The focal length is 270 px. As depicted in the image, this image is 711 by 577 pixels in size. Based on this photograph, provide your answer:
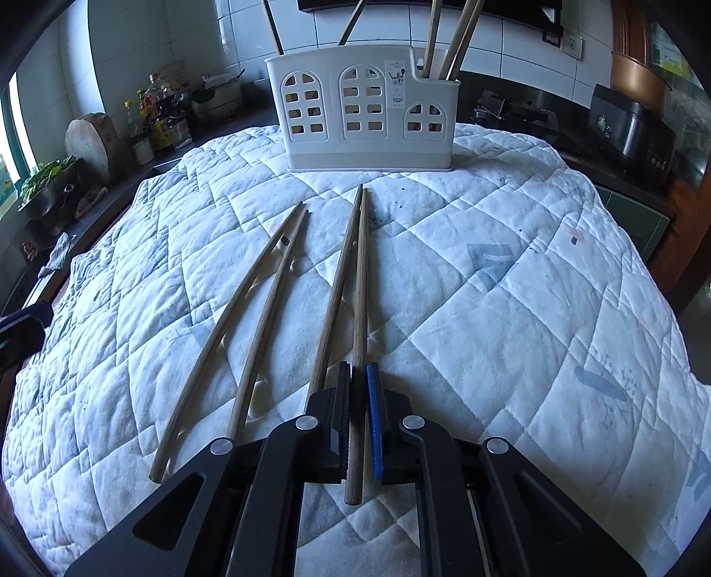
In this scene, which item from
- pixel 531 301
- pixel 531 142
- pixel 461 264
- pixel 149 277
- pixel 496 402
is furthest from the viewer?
pixel 531 142

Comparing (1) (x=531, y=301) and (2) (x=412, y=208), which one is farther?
(2) (x=412, y=208)

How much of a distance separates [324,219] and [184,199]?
0.725 feet

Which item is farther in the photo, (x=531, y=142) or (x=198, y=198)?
(x=531, y=142)

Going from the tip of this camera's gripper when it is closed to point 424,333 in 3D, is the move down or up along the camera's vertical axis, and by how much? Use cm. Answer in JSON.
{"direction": "up", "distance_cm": 1.9}

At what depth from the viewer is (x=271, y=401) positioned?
0.13 metres

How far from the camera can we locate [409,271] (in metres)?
0.17

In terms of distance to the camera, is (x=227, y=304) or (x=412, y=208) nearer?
(x=227, y=304)

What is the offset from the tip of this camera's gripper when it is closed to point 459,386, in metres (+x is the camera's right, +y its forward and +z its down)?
(0.051, -0.005, 0.005)

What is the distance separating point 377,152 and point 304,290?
7.27 inches

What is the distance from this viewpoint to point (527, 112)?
50.6 cm

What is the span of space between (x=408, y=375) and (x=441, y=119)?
0.813 ft

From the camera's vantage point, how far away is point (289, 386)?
0.13 m

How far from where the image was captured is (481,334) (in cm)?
14.2

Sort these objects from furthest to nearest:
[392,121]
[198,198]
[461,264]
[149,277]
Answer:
[198,198], [392,121], [149,277], [461,264]

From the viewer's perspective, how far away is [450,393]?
0.12 m

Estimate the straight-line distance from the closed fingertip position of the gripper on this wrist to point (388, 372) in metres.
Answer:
0.02

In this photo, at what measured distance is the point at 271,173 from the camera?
0.964 ft

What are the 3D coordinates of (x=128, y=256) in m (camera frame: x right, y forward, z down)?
(-0.254, 0.228, -0.052)

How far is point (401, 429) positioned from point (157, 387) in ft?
0.48

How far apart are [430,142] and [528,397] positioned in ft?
0.83

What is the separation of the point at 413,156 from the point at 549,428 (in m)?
0.27

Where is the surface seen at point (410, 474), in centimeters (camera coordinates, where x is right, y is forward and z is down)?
(1.6, 6.6, 4.9)

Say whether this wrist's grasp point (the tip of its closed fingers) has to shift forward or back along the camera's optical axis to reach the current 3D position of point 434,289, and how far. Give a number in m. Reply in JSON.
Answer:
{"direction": "forward", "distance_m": 0.035}

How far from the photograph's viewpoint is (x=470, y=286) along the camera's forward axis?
0.538 ft

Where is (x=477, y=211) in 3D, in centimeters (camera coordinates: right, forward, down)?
(10.9, 21.6, -8.0)

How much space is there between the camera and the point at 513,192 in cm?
23.8
